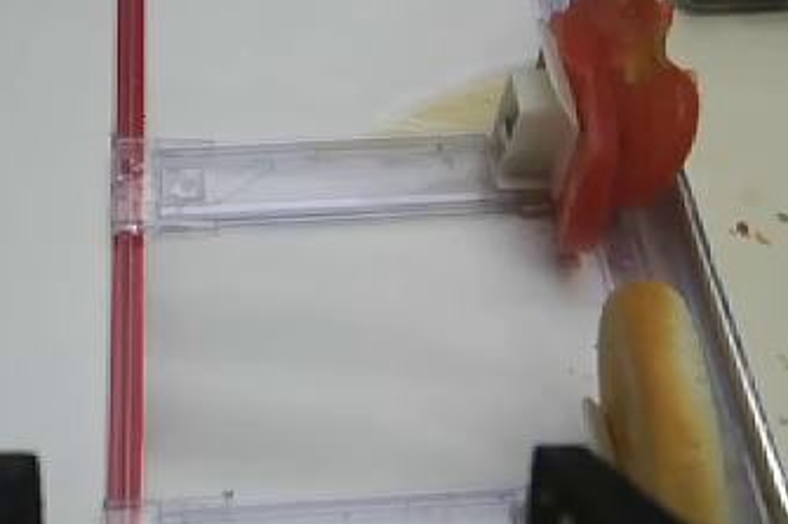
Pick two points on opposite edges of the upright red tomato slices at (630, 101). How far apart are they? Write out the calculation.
Actual size ~ 3.6 cm
Edge pixels: (575, 104), (697, 99)
Apparent size = sqrt((697 - 575)**2 + (104 - 99)**2) = 122 px
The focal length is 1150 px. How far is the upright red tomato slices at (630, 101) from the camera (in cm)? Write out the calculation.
Depth = focal length * actual size / apparent size = 1150 * 3.6 / 122 = 33.9 cm
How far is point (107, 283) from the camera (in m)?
0.385
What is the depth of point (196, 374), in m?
0.366
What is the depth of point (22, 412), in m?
0.359
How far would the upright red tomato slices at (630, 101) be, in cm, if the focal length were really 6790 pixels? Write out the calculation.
Depth = focal length * actual size / apparent size = 6790 * 3.6 / 122 = 200.4 cm
